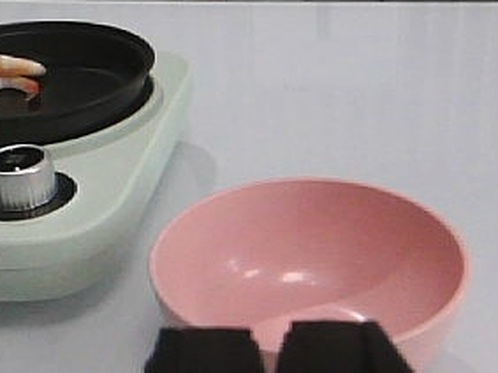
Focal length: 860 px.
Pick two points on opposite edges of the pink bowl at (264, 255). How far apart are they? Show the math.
Real size ≈ 12.7 cm
Edges: (152, 276), (465, 273)
Size in pixels = √((465 − 152)² + (276 − 273)²) = 313 px
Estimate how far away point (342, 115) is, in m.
0.636
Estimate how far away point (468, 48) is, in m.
0.755
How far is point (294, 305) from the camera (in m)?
0.410
